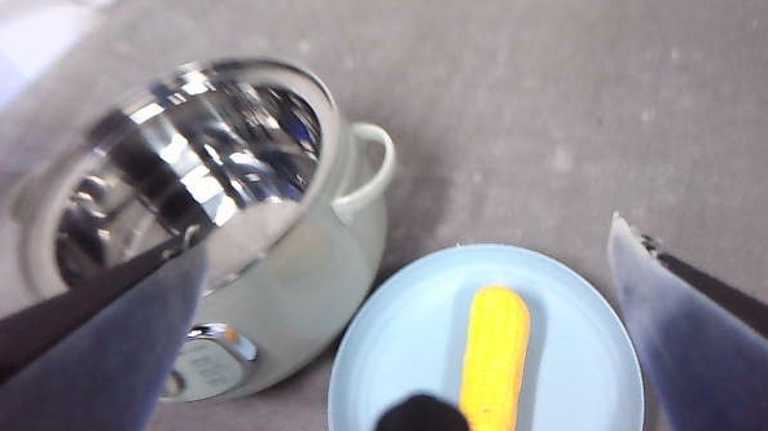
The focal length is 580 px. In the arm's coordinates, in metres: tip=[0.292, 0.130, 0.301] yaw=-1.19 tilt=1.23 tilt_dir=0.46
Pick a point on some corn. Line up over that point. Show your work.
Corn: at (496, 347)
Going straight down, the gripper lands: below the image
Error right in the image ≈ 0.004 m
Error up in the image ≈ 0.103 m
Image right, in the arm's axes = (cos(yaw), sin(yaw)) = (cos(-1.19), sin(-1.19)) = (0.372, -0.928)
Image up, in the arm's axes = (-sin(yaw), cos(yaw)) = (0.928, 0.372)
Move = error right × image right + error up × image up = 0.004 × (0.372, -0.928) + 0.103 × (0.928, 0.372) = (0.097, 0.035) m
Target = tip + move = (0.292, 0.130) + (0.097, 0.035) = (0.389, 0.165) m
Distance to move = √(0.097² + 0.035²) = 0.103 m
Already lined up (within 0.02 m)? 0.103 ≥ 0.02, so no
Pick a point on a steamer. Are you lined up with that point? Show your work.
Steamer: at (222, 211)
Going straight down, the gripper lands: below the image
Error right in the image ≈ -0.225 m
Error up in the image ≈ 0.261 m
Image right, in the arm's axes = (cos(yaw), sin(yaw)) = (cos(-1.19), sin(-1.19)) = (0.372, -0.928)
Image up, in the arm's axes = (-sin(yaw), cos(yaw)) = (0.928, 0.372)
Move = error right × image right + error up × image up = -0.225 × (0.372, -0.928) + 0.261 × (0.928, 0.372) = (0.159, 0.306) m
Target = tip + move = (0.292, 0.130) + (0.159, 0.306) = (0.451, 0.436) m
Distance to move = √(0.159² + 0.306²) = 0.345 m
Lined up (within 0.02 m)? 0.345 ≥ 0.02, so no
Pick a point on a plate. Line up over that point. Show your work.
Plate: at (571, 341)
Going straight down, the gripper lands: below the image
Error right in the image ≈ 0.053 m
Error up in the image ≈ 0.119 m
Image right, in the arm's axes = (cos(yaw), sin(yaw)) = (cos(-1.19), sin(-1.19)) = (0.372, -0.928)
Image up, in the arm's axes = (-sin(yaw), cos(yaw)) = (0.928, 0.372)
Move = error right × image right + error up × image up = 0.053 × (0.372, -0.928) + 0.119 × (0.928, 0.372) = (0.130, -0.005) m
Target = tip + move = (0.292, 0.130) + (0.130, -0.005) = (0.422, 0.125) m
Distance to move = √(0.130² + (-0.005)²) = 0.130 m
Already lined up (within 0.02 m)? 0.130 ≥ 0.02, so no
